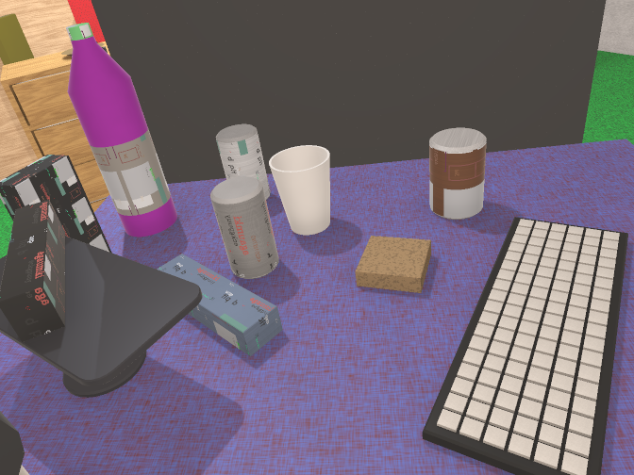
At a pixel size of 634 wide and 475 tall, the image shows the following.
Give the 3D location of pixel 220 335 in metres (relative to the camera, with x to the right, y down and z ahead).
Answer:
(-0.111, 0.112, 0.567)

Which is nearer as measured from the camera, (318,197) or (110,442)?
(110,442)

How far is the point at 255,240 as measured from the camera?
0.618 meters

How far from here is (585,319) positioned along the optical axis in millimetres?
498

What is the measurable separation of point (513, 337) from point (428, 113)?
645 mm

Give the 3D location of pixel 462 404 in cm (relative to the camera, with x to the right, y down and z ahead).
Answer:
(12.6, 14.5, 43.2)

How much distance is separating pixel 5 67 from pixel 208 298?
165.7cm

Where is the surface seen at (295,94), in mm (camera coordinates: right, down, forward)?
(-44, -296, 1023)

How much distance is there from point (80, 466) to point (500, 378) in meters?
0.392

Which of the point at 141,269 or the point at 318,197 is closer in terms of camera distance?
the point at 141,269

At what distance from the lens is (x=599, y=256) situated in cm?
57.3

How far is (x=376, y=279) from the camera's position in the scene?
59.4cm

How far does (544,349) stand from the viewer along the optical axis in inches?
18.54

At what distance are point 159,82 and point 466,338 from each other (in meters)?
0.830

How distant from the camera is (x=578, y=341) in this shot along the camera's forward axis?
473 mm

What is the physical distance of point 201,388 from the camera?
1.666ft

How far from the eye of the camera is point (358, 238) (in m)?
0.697

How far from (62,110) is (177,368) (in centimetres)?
142.4

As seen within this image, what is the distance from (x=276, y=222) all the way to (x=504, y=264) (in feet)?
1.110

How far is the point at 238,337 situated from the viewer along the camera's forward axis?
532mm
